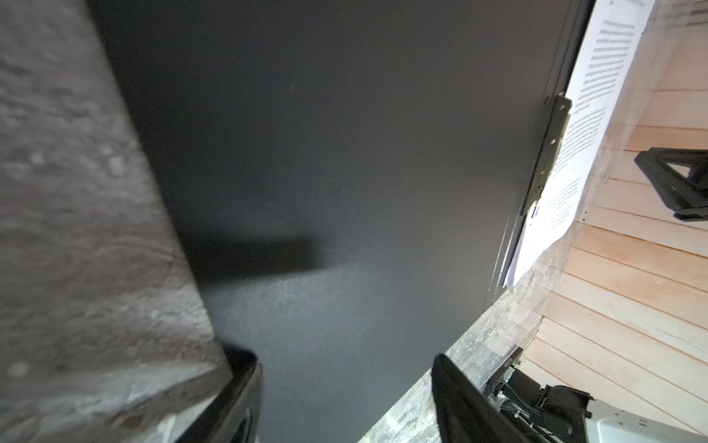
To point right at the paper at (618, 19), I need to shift 23.4 centimetres to the right and 14.1 centimetres up.
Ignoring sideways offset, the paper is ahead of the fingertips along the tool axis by 19.8 centimetres.
